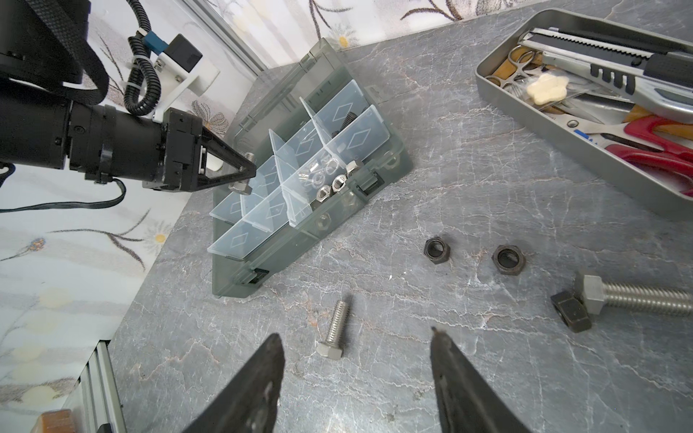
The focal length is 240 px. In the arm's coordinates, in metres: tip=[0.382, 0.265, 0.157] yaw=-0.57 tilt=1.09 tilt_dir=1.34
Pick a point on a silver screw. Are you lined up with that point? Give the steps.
Silver screw: pixel (328, 348)
Where the gripper would land if lowered vertically: (447, 353)
Error right in the image: about -0.103 m
Error up in the image: about 0.005 m
Image right, in the arm's axes = (cos(yaw), sin(yaw)) = (cos(-0.57), sin(-0.57)) = (0.842, -0.540)
Image up, in the arm's axes = (-sin(yaw), cos(yaw)) = (0.540, 0.842)
Move = error right * image right + error up * image up = -0.103 * (0.842, -0.540) + 0.005 * (0.540, 0.842) = (-0.084, 0.060) m
Target = tip + move = (0.382, 0.265) + (-0.084, 0.060) = (0.298, 0.325) m
Length of the move = sqrt((-0.084)^2 + 0.060^2) = 0.103 m
Lined up (within 0.02 m)? 0.103 >= 0.02, so no
